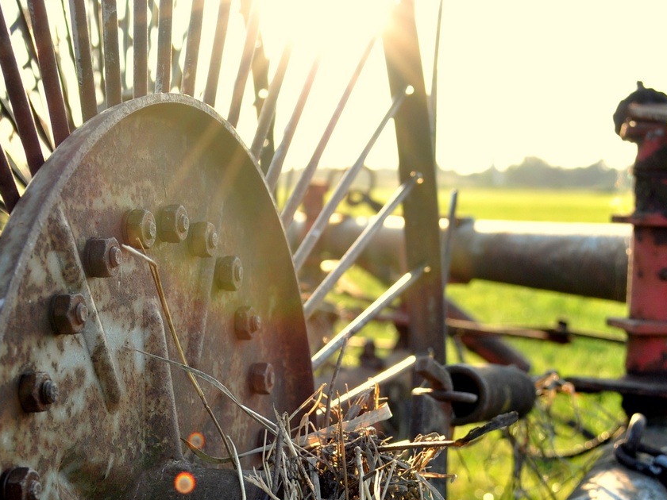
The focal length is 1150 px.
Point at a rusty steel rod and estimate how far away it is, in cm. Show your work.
Pixel: (325, 136)
Opposite edges: (284, 222), (375, 35)
Apparent size = sqrt((375 - 284)^2 + (222 - 35)^2) = 208 px
Physical size: about 23.2 cm
Depth = focal length * physical size / apparent size = 1150 * 23.2 / 208 = 128.3 cm
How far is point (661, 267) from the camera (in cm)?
163.8
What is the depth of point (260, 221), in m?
1.093
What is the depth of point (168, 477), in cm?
93.2
